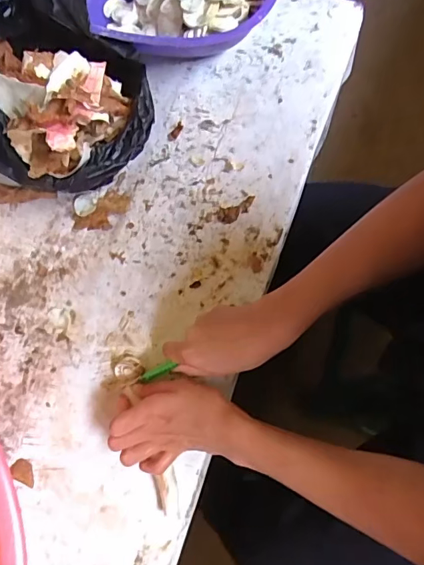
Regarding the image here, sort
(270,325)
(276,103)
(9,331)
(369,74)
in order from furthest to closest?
(369,74) > (276,103) > (9,331) > (270,325)

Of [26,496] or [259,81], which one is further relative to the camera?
[259,81]

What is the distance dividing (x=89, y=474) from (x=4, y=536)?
0.119 metres

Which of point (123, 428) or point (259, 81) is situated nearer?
point (123, 428)

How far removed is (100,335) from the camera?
1.621 feet

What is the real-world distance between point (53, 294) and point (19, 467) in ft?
0.604

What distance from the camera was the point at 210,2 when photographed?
1.687 ft

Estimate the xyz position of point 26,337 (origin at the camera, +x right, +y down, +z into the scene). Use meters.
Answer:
(-0.210, 0.061, 0.505)

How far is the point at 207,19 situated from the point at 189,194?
7.89 inches

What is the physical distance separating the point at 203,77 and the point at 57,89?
0.183 meters

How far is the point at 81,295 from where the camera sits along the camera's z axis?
1.667 feet

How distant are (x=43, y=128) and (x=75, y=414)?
302mm

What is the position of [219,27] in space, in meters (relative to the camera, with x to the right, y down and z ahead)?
(0.006, -0.296, 0.529)

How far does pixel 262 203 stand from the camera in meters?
0.528

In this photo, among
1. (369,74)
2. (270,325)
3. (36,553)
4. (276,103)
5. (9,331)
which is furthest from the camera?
(369,74)

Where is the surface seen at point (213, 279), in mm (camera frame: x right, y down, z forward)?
(-1, -4, 510)

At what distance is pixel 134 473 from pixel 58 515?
0.279 ft

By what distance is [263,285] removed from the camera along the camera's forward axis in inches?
20.20

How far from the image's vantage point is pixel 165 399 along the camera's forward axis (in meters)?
0.426

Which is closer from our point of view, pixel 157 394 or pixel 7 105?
pixel 157 394

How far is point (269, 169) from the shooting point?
0.540 m

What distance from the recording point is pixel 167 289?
507 mm

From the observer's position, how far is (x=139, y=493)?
46.0cm
